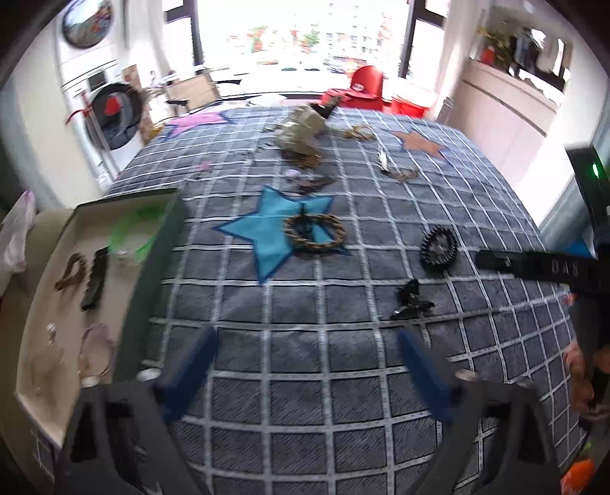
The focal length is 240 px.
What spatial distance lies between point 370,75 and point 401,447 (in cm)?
188.4

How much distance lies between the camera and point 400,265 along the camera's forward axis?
0.694 feet

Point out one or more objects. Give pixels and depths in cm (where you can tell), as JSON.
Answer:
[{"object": "small black clip", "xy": [411, 301], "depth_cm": 18.6}, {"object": "white tray", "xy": [45, 305]}, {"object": "blue star", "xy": [267, 232], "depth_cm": 23.0}]

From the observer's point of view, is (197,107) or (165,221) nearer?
(165,221)

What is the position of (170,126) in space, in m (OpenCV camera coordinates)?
(-0.323, -0.316, 0.419)

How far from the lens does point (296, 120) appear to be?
31.7 cm

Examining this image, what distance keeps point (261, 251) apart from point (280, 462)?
0.179 meters

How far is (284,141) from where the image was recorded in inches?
11.92

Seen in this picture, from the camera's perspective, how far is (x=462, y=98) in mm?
1281

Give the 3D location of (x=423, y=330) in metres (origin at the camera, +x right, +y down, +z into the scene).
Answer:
(0.097, 0.058, 0.174)

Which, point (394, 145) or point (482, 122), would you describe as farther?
point (482, 122)

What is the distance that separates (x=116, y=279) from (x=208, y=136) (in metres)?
0.316

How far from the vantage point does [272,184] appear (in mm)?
275

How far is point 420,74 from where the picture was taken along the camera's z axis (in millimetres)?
1385

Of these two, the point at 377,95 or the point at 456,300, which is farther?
the point at 377,95

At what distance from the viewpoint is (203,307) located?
0.181 meters

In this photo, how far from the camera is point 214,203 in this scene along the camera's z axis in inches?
9.99

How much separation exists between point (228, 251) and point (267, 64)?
204.6 cm
